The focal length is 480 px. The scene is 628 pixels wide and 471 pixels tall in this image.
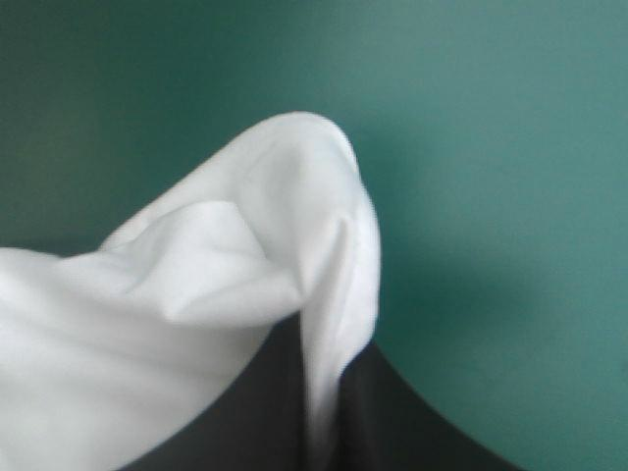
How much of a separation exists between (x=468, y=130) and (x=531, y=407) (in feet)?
0.275

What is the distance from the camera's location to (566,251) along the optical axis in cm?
13.7

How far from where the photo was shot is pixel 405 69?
0.139 m

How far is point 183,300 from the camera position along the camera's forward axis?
129 mm

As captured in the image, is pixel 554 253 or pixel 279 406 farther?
pixel 554 253

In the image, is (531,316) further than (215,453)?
Yes

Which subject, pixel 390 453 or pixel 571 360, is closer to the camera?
pixel 390 453

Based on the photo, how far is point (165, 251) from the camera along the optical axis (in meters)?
0.135

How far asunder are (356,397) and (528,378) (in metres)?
0.087

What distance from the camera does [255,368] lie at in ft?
0.289

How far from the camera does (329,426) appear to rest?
9.4 cm

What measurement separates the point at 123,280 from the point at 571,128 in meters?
0.133

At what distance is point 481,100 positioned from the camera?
0.452ft

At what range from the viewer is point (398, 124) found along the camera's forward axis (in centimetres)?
14.0

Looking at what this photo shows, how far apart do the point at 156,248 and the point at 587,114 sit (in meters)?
0.126

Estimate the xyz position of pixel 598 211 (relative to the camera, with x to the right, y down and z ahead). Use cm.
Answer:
(7.8, 0.0, 13.4)

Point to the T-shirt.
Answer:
(286, 217)

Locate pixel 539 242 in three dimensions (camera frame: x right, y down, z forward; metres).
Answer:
(0.064, 0.008, 0.137)
